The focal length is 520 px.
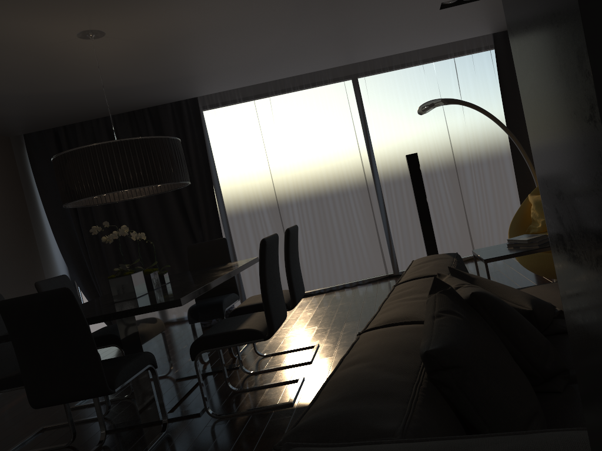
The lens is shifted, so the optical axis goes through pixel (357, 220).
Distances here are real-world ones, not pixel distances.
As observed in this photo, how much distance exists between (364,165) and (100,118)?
3.04m

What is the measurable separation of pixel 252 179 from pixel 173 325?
288 centimetres

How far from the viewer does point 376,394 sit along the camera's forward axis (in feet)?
3.58

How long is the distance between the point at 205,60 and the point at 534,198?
3159mm

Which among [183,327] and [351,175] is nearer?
[183,327]

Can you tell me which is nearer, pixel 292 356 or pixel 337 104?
pixel 292 356

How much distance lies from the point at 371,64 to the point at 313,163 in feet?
4.49

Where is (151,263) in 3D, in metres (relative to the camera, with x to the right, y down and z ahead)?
(-2.41, 0.51, 6.04)

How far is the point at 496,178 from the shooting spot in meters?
6.29

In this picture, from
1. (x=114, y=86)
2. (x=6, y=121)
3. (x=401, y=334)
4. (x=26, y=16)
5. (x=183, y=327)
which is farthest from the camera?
(x=6, y=121)

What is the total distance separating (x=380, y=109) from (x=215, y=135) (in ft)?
6.56

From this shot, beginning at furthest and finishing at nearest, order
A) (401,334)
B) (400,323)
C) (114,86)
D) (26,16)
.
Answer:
1. (114,86)
2. (26,16)
3. (400,323)
4. (401,334)

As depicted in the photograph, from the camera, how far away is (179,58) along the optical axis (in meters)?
4.28

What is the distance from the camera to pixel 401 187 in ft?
20.4

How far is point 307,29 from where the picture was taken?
4.24 metres

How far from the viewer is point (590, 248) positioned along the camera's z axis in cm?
22

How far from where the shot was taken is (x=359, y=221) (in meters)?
6.20

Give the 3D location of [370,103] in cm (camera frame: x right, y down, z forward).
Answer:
(15, -141, 622)

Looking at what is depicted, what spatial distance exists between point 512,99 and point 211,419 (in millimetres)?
4658

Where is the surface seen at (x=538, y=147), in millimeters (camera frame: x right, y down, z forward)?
(92, -37, 263)

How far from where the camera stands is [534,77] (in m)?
0.25

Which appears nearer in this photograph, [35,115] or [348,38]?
[348,38]

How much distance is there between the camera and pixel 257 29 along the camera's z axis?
13.1 ft
